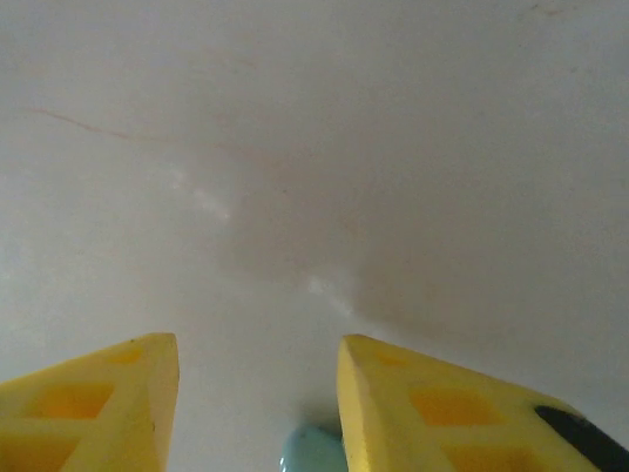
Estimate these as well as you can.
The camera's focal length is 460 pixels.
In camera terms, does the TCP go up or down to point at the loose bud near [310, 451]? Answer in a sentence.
In image space, the end effector points at the loose bud near [310, 451] after moving down.
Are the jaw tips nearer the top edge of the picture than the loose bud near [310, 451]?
Yes.
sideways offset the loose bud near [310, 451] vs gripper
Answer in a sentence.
The side-to-side move that centers the gripper on the loose bud near [310, 451] is 1.3 cm right.
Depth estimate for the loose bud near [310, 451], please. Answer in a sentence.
The loose bud near [310, 451] is at a depth of 11.2 cm.
